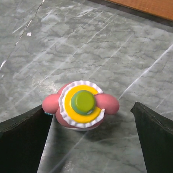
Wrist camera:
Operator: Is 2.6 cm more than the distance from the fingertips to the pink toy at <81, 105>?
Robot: No.
